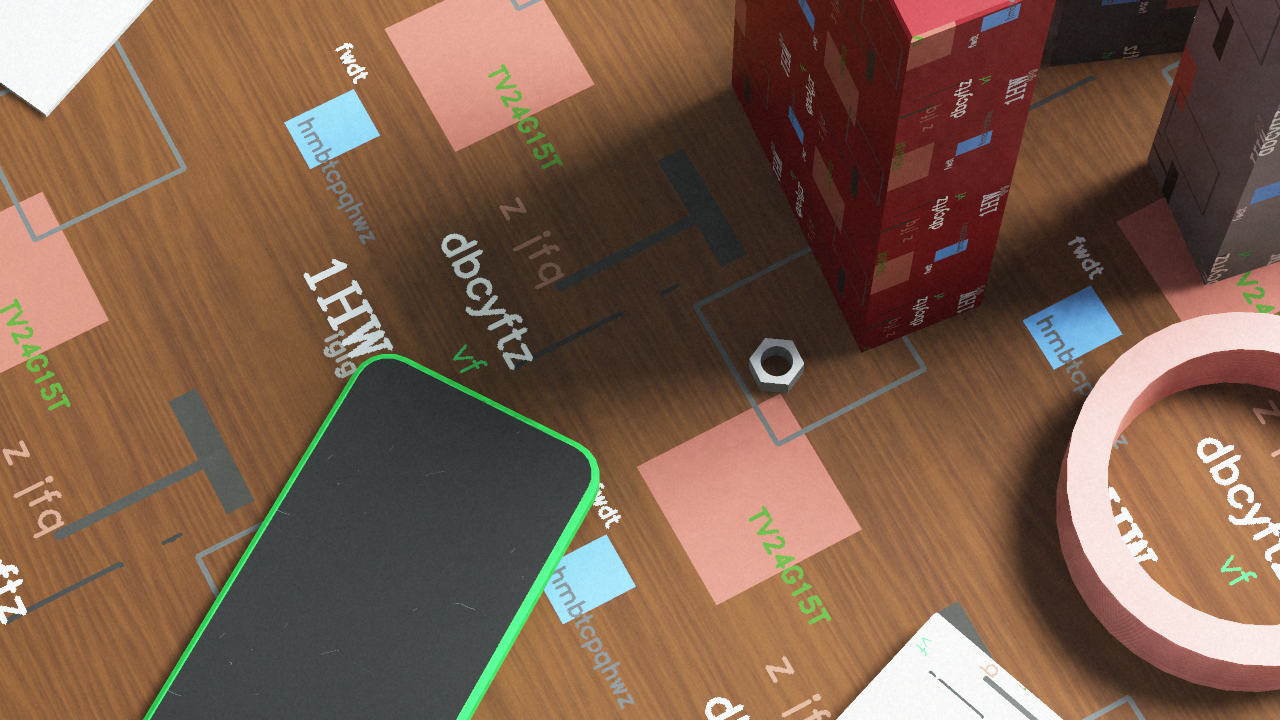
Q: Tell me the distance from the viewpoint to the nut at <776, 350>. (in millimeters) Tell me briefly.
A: About 839 millimeters.
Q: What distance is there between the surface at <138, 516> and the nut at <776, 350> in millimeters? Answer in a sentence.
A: The distance is about 177 millimeters.
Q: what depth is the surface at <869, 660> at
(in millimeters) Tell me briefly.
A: 810 millimeters, roughly.
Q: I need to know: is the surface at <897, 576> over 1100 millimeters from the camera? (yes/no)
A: No
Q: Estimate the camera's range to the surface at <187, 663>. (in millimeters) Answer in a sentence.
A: It's roughly 803 millimeters from the lens.
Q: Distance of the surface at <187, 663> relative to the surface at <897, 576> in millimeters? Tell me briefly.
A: Estimated: 187 millimeters.
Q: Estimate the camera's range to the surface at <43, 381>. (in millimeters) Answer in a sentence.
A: The depth is 841 millimeters.
